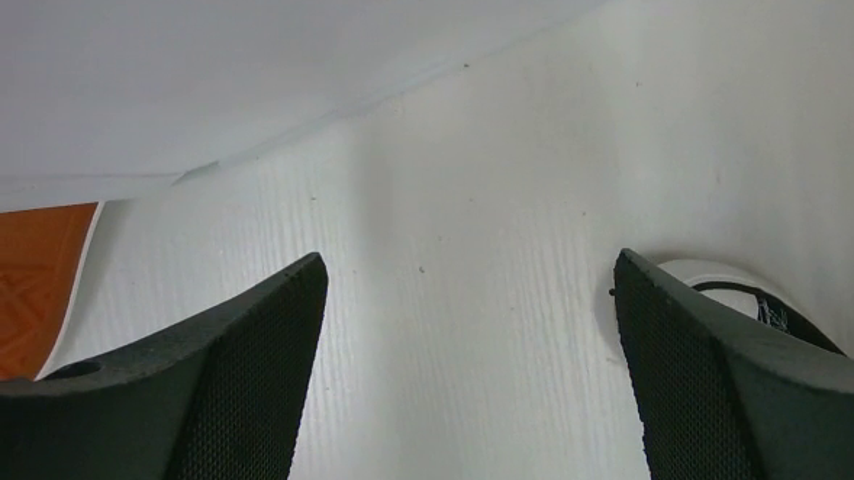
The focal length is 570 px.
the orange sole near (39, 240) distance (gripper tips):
21.4 cm
